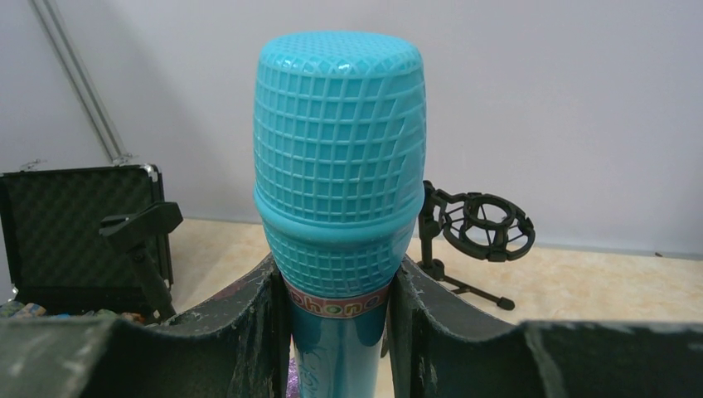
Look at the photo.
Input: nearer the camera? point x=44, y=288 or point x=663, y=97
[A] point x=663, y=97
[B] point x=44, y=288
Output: [A] point x=663, y=97
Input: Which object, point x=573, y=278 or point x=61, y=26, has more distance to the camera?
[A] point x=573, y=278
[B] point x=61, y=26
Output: [B] point x=61, y=26
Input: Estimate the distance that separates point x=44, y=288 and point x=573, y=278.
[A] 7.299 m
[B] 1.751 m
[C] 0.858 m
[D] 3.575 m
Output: [C] 0.858 m
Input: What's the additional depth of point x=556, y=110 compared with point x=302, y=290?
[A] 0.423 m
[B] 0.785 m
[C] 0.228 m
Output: [A] 0.423 m
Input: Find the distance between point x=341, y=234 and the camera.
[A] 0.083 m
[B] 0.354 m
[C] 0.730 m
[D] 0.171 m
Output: [A] 0.083 m
